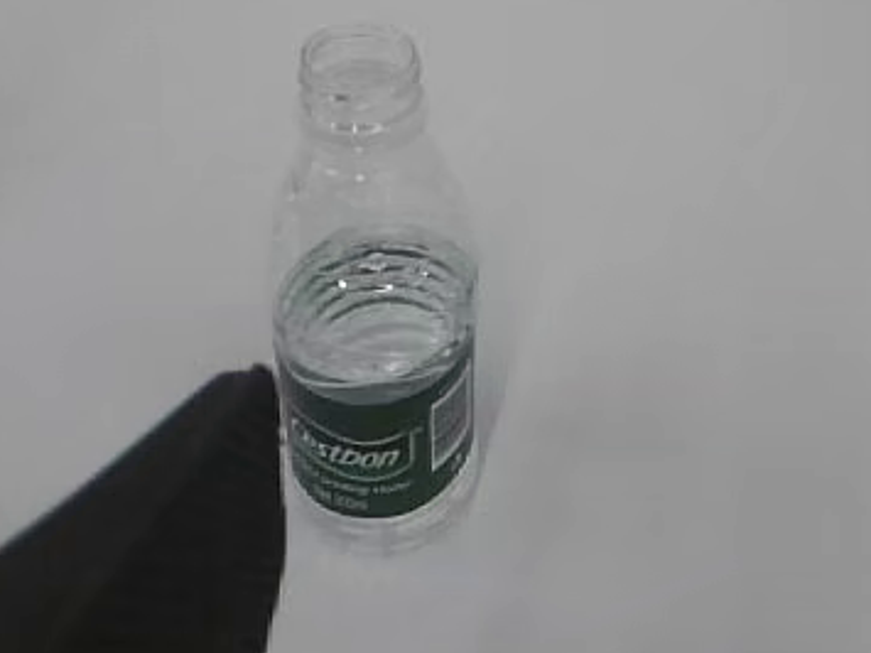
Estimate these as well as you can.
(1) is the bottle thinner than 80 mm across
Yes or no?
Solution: yes
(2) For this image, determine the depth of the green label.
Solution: ~346 mm
